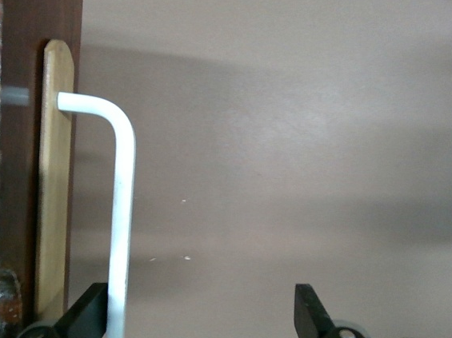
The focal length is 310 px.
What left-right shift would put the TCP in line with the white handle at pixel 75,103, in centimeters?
5.0 cm left.
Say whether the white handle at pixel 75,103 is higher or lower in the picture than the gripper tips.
Higher.
